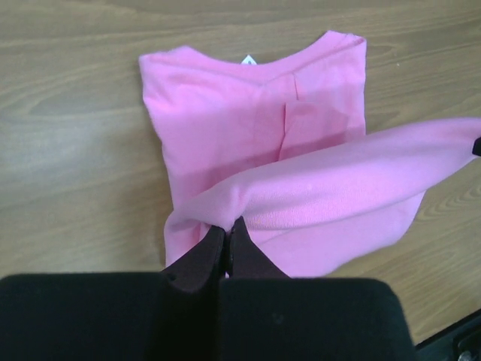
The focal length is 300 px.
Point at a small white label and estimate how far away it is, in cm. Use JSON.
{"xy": [248, 60], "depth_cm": 27.1}
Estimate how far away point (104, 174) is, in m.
0.244
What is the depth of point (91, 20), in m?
0.225
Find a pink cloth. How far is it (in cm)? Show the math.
Position in the image: (266, 146)
Endpoints: (306, 49), (329, 271)
Size in the image = sqrt((329 - 306)^2 + (271 - 49)^2) = 223 px
Physical size ≈ 22.2 cm
Depth = focal length * physical size / size in the image = 300 * 22.2 / 223 = 29.9 cm
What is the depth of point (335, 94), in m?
0.291
